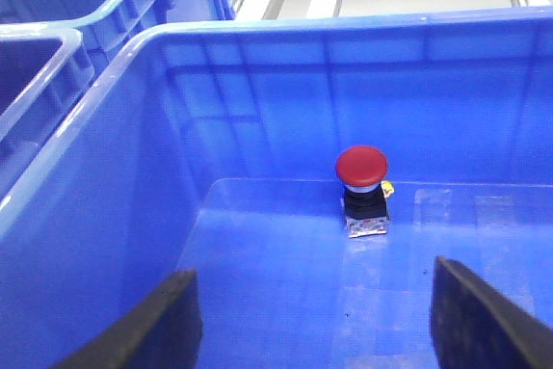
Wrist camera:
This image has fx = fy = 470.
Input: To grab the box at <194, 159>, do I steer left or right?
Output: left
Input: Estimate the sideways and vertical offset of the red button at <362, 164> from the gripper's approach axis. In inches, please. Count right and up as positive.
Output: [+1.5, -1.7]
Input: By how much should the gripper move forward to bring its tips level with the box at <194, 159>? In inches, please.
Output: 11.6
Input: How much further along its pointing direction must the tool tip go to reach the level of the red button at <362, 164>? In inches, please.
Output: 8.7
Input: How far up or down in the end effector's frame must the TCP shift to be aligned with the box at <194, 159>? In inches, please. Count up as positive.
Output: -2.6
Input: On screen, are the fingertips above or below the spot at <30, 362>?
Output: above
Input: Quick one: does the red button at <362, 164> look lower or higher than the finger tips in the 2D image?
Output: higher
